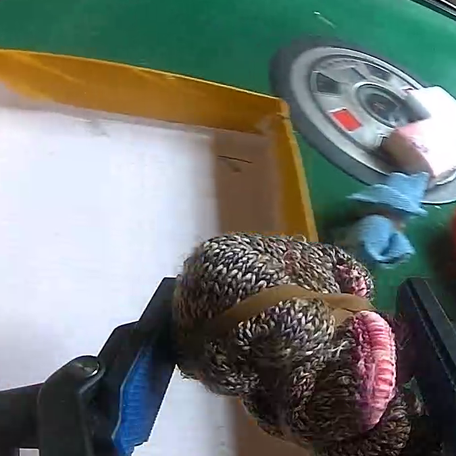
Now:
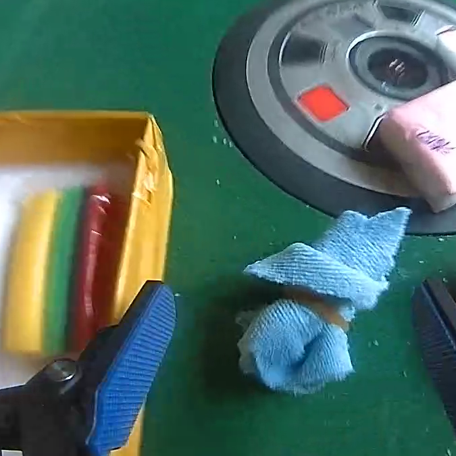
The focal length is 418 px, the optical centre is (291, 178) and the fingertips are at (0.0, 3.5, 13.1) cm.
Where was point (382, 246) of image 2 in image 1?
[417, 192]
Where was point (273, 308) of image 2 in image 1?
[369, 217]
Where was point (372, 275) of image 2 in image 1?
[416, 205]
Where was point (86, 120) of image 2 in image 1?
[227, 90]
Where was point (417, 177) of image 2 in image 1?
[411, 168]
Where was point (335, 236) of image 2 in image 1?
[394, 183]
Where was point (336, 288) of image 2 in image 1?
[402, 208]
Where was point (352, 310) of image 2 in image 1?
[404, 225]
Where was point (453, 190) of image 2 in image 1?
[435, 176]
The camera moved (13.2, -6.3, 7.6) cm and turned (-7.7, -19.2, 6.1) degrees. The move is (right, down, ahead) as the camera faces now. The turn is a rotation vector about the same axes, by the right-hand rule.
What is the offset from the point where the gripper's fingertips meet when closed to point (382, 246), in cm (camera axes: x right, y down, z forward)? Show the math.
Match in image 1: (417, 192)
Lens distortion: small
With the camera's turn undone = (417, 192) rotated by (7.7, 19.2, -6.1) degrees = (594, 108)
Parallax in x = 594 - 382 = 212 px
Pixels from centre = 594 - 291 = 303 px
Depth = (focal length * move right - pixels from centre * move ahead) / parallax = (418 * 13.2 - 303 * 7.6) / 212 = (5517.6 - 2302.8) / 212 = 3214.8 / 212 = 15.2 cm
Right of the camera = (x - centre x) * depth / focal length = (382 - 291) * 15.2 / 418 = 3.3 cm
Down from the camera = (y - centre y) * depth / focal length = (246 - 178) * 15.2 / 418 = 2.5 cm
From the fingertips = (right, down, depth) - fingertips = (3.3, 2.5, 15.2) - (0.0, 3.5, 13.1) = (3.3, -1.0, 2.1) cm
Between the fingers? no
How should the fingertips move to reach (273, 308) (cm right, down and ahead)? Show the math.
Match in image 1: (369, 217)
Lens distortion: small
With the camera's turn undone = (369, 217) rotated by (7.7, 19.2, -6.1) degrees = (531, 144)
Parallax in x = 531 - 273 = 258 px
Pixels from centre = 531 - 291 = 240 px
Depth = (focal length * move right - pixels from centre * move ahead) / parallax = (418 * 13.2 - 240 * 7.6) / 258 = (5517.6 - 1824) / 258 = 3693.6 / 258 = 14.3 cm
Right of the camera ≈ -0.6 cm
Down from the camera ≈ 4.6 cm
From the fingertips = (right, down, depth) - fingertips = (-0.6, 4.6, 14.3) - (0.0, 3.5, 13.1) = (-0.6, 1.1, 1.2) cm
Between the fingers? maybe
